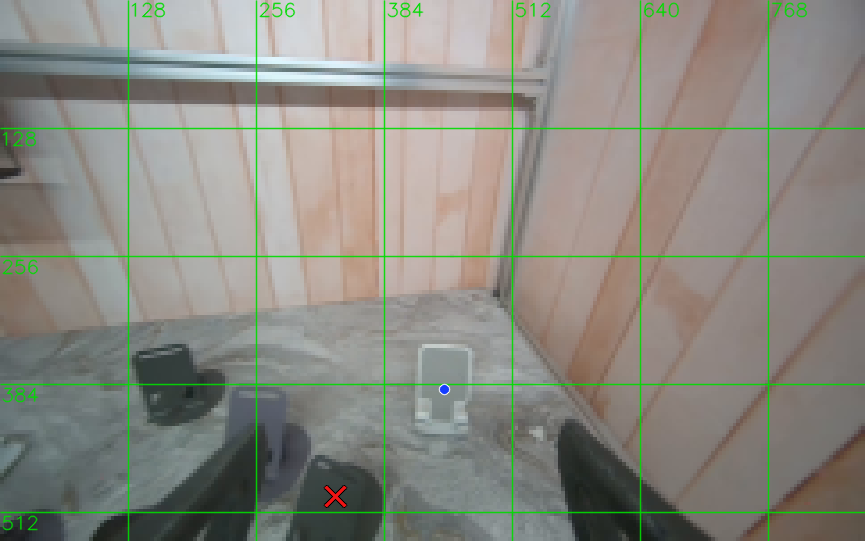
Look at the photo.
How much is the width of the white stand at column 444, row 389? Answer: Looks like 0.07 m.
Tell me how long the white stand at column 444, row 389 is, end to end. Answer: Roughly 0.11 m.
